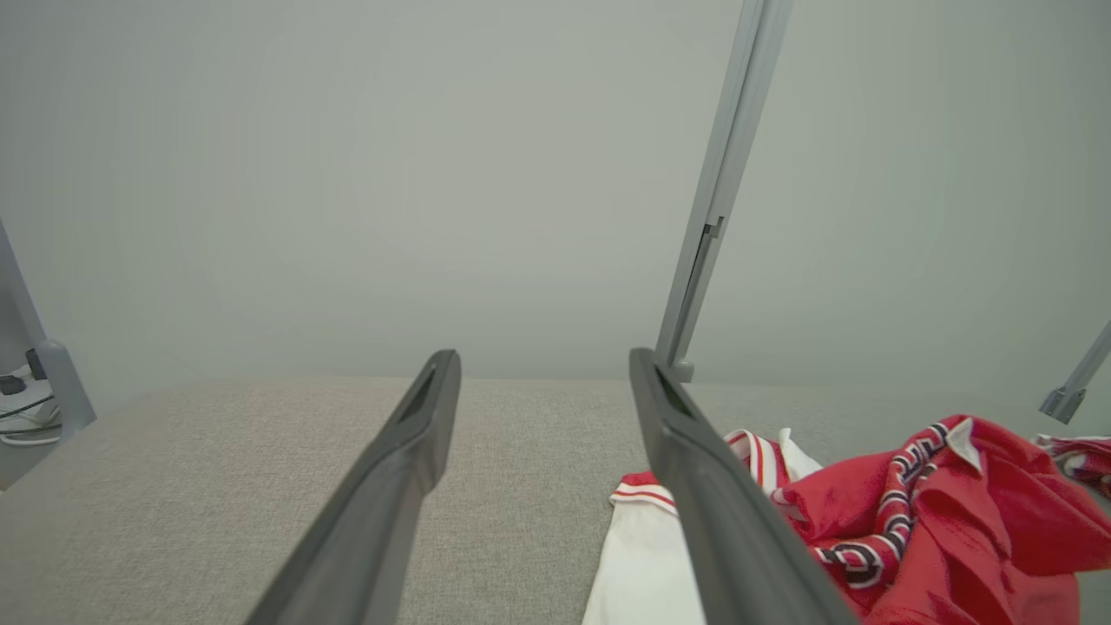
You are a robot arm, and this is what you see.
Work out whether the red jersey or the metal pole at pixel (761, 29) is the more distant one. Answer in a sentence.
The metal pole is deeper.
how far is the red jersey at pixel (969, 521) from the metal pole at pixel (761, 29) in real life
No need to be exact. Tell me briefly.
Roughly 62 cm.
